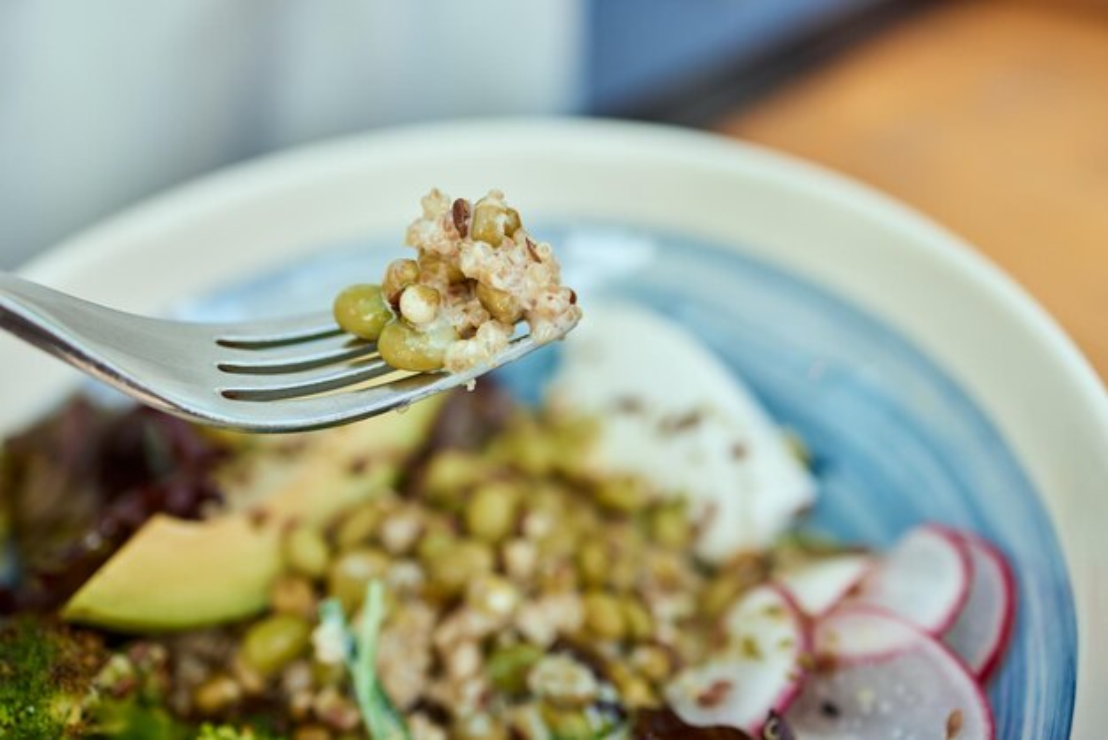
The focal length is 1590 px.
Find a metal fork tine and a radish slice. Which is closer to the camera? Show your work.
Metal fork tine: pixel (356, 400), depth ≈ 25.8 cm
Radish slice: pixel (984, 609), depth ≈ 29.2 cm
Depths: 25.8 < 29.2
Closer: metal fork tine
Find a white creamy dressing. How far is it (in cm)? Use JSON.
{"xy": [682, 425], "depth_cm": 34.9}
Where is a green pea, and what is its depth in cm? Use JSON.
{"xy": [415, 346], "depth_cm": 25.5}
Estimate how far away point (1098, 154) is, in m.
0.439
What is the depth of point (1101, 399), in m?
0.284
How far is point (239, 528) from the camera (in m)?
0.317
